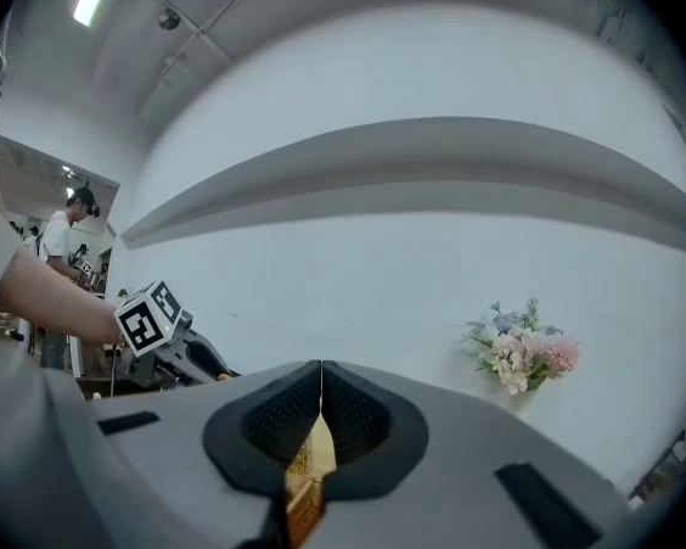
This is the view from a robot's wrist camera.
<question>the depth at the surface at (287, 269)?
a: 106.1 centimetres
b: 55.4 centimetres</question>
<answer>b</answer>
<question>Kindly provide the distance between the surface at (225, 189) and the surface at (438, 123).
a: 126.4 centimetres
b: 209.0 centimetres
c: 76.4 centimetres
d: 345.6 centimetres</question>
<answer>c</answer>
<question>Give me the depth of the surface at (436, 186).
a: 45.0 centimetres
b: 90.6 centimetres</question>
<answer>a</answer>
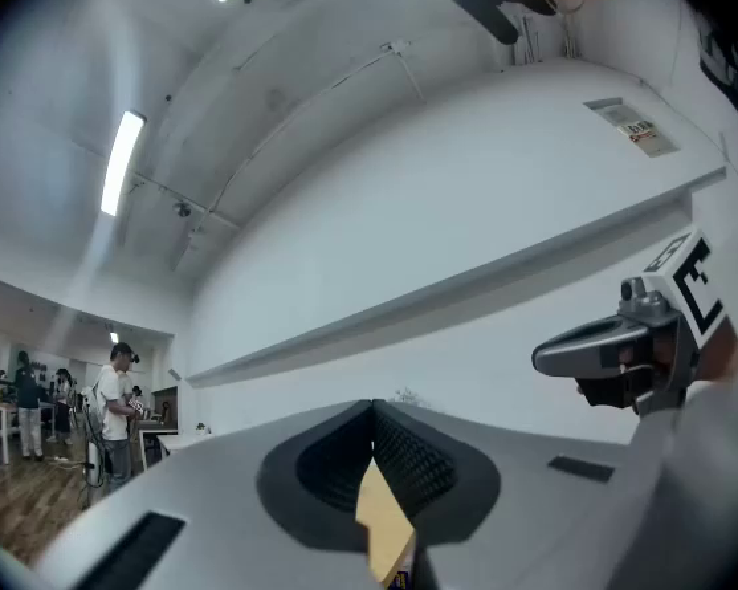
<question>the depth at the surface at (191, 296)?
a: 432.3 centimetres
b: 268.4 centimetres</question>
<answer>b</answer>
<question>Kindly provide the distance between the surface at (274, 320) and the surface at (281, 317).
a: 7.4 centimetres
b: 10.7 centimetres</question>
<answer>a</answer>
<question>Give me the depth of the surface at (521, 345).
a: 67.4 centimetres
b: 147.4 centimetres</question>
<answer>a</answer>
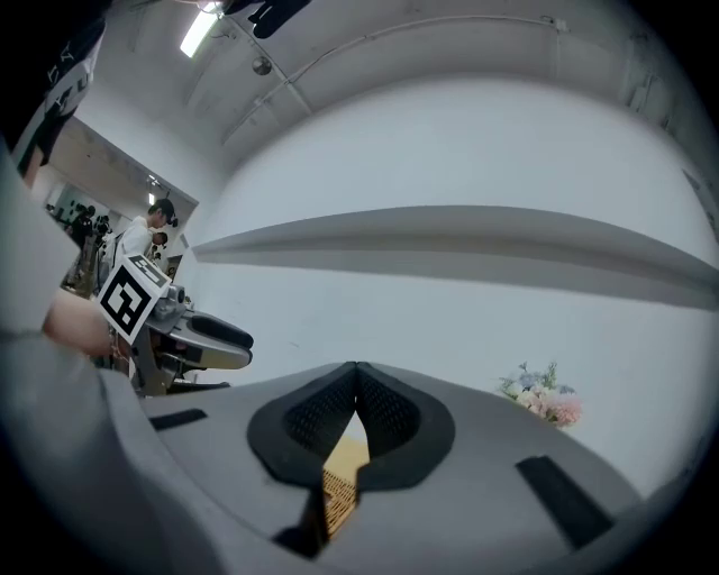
<question>the depth at the surface at (243, 370)?
a: 76.0 centimetres
b: 114.1 centimetres
c: 171.2 centimetres</question>
<answer>a</answer>
<question>Kindly provide the distance between the surface at (363, 435) and the surface at (310, 292).
a: 58.1 centimetres
b: 39.0 centimetres</question>
<answer>a</answer>
<question>Give me the depth of the surface at (310, 292).
a: 43.8 centimetres
b: 72.5 centimetres
c: 120.1 centimetres</question>
<answer>b</answer>
